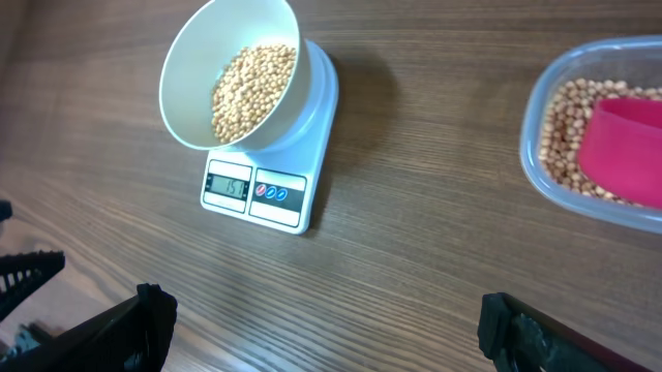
Query: how much up/down does the arm need to go, in the gripper's frame, to face the bowl at pixel [207, 52] straight on
No need to be exact.
Result: Should be 5 cm up.
Query: How do I get my jaws over to the red scoop at pixel [621, 150]? Need all three directions. No need to be exact.
Result: It's 17 cm right, 1 cm up and 11 cm forward.
Query: hmm, the bowl at pixel [207, 52]... left of my hand or right?
Result: Left, I think.
Query: how far ahead of the gripper tips is the bowl at pixel [207, 52] along its axis
No need to be exact.
Result: Close to 33 cm.
